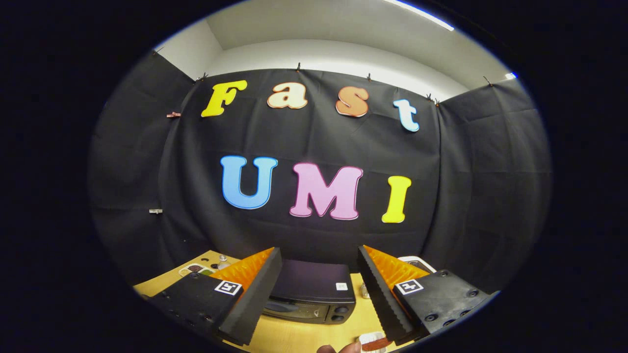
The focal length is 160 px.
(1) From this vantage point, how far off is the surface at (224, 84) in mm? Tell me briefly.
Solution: It's 779 mm away.
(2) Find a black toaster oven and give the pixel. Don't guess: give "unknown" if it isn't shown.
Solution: (314, 292)
